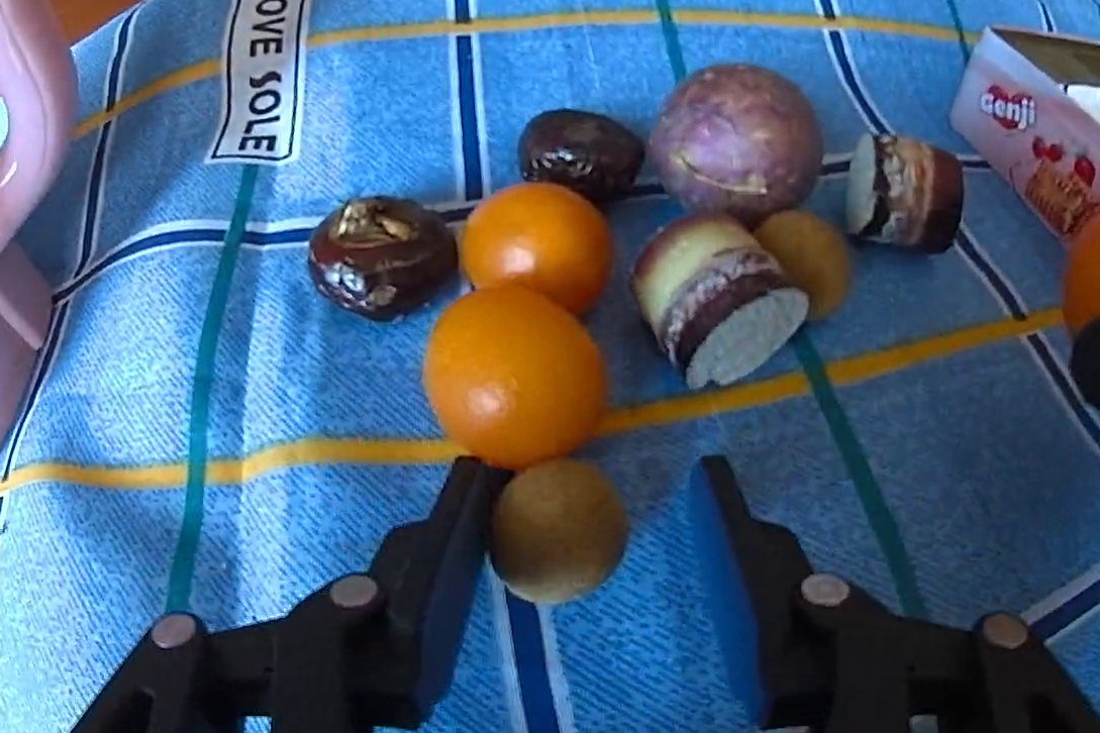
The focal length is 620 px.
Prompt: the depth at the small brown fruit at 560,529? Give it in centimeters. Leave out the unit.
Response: 10.2

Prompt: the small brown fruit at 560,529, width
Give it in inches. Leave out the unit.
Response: 1.0

